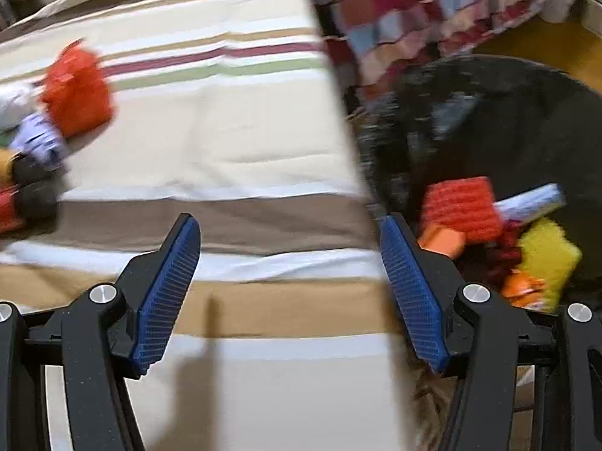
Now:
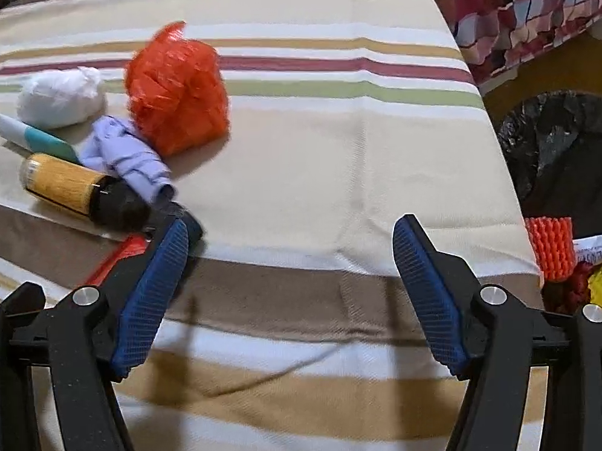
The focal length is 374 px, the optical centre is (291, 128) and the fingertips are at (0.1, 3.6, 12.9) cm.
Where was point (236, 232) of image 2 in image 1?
[102, 180]
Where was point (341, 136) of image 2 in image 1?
[190, 105]
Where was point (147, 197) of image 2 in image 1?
[42, 159]
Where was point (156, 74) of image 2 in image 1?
[55, 76]
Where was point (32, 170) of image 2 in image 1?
out of view
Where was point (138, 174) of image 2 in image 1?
[39, 147]
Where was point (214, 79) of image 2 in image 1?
[95, 74]
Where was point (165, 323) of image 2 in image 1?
[48, 246]
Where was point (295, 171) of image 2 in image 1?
[152, 134]
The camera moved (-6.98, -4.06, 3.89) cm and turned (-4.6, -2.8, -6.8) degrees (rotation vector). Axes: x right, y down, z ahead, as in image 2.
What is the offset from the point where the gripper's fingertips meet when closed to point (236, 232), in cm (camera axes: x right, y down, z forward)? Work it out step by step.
Same point in image 1: (102, 180)
Lens distortion: too large to triangulate
Estimated depth ≈ 14.8 cm
Right of the camera ≈ -2.3 cm
Down from the camera ≈ 4.3 cm
From the fingertips = (right, down, depth) − fingertips = (-2.3, 4.3, 14.8) − (0.1, 3.6, 12.9) = (-2.4, 0.7, 1.9) cm
Between the fingers? no
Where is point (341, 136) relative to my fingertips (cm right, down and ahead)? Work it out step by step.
Same point in image 1: (190, 105)
Lens distortion: small
Corrected for the turn = (190, 105) rotated by (4.6, 2.8, 6.8) degrees = (214, 64)
Shift in x = 214 − 341 = -127 px
Pixels from centre = 214 − 291 = -77 px
Depth = (focal length × move right − pixels from centre × move ahead) ÷ shift = (374 × (-6.98) − (-77) × 3.89) ÷ (-127) = (-2610.52 − (-299.53)) ÷ (-127) = -2310.99 ÷ (-127) = 18.2 cm
Right of the camera = (x − centre x) × depth ÷ focal length = (341 − 291) × 18.2 ÷ 374 = 2.4 cm
Down from the camera = (y − centre y) × depth ÷ focal length = (136 − 128) × 18.2 ÷ 374 = 0.4 cm
From the fingertips = (right, down, depth) − fingertips = (2.4, 0.4, 18.2) − (0.1, 3.6, 12.9) = (2.3, -3.2, 5.3) cm
Between the fingers? no
